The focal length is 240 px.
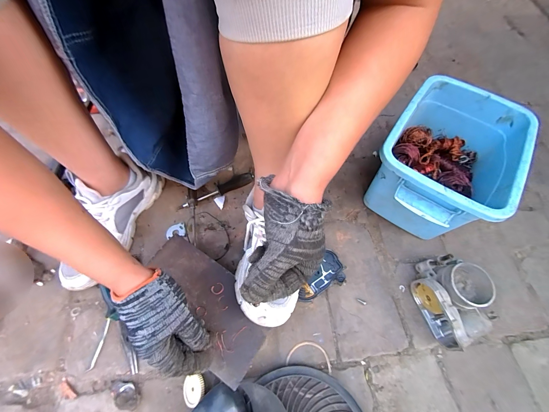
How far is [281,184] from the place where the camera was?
24.2cm

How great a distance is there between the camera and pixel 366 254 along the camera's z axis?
0.46 metres

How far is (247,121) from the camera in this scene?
283 millimetres

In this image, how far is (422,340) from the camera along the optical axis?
395 mm

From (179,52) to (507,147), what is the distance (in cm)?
54.2

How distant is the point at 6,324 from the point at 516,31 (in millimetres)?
1544

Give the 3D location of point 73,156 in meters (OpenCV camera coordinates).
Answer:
(-0.295, -0.073, 0.356)

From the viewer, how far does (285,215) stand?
0.22 meters

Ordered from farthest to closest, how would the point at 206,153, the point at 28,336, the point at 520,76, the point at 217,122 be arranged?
the point at 520,76
the point at 28,336
the point at 206,153
the point at 217,122

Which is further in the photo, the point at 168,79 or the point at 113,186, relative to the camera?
the point at 113,186

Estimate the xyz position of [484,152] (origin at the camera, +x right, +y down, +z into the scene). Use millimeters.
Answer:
(413, -105, 475)

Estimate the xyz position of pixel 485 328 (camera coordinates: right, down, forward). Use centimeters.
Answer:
(31.6, 18.3, 36.1)

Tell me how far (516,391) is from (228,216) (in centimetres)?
55.2

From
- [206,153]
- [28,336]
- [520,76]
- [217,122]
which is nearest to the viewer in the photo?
[217,122]

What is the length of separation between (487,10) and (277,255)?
48.54 inches

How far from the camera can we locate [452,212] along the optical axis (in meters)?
0.36

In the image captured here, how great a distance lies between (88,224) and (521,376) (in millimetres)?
648

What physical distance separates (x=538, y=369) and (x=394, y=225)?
11.66 inches

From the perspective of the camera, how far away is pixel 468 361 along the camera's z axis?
386 millimetres

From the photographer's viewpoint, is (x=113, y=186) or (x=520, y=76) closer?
(x=113, y=186)

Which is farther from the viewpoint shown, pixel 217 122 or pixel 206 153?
pixel 206 153

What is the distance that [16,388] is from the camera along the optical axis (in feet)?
1.22

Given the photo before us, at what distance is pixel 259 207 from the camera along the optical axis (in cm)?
38.8
